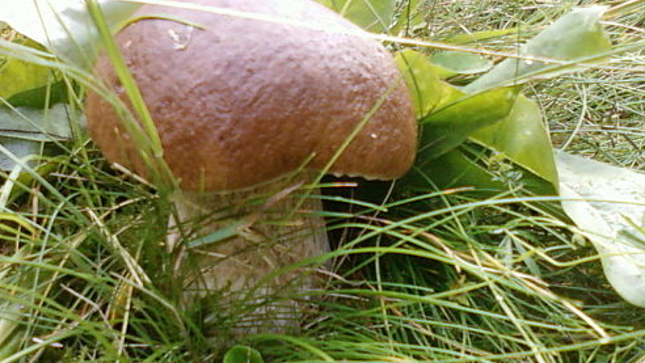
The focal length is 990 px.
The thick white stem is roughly 2.1 inches across.
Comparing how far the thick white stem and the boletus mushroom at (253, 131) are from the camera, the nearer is the boletus mushroom.
